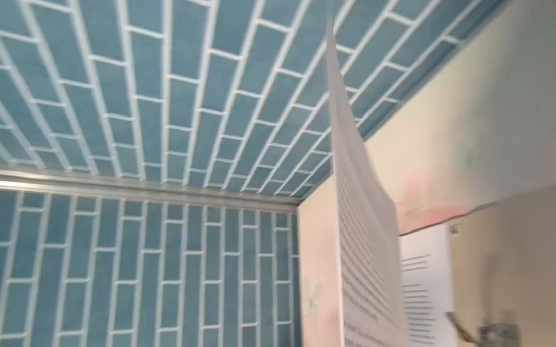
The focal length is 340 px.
the point at (316, 196) distance to camera:
743 millimetres
lens-to-point at (239, 172) distance:
762 millimetres
the point at (431, 342) depth:
343 millimetres
range to the point at (393, 87):
491 millimetres
the point at (201, 211) observed depth:
838 millimetres
estimated depth of the point at (478, 272):
299 millimetres
camera-to-point at (322, 270) distance:
663 millimetres
real distance the point at (201, 211) to the point at (431, 342):
610 millimetres
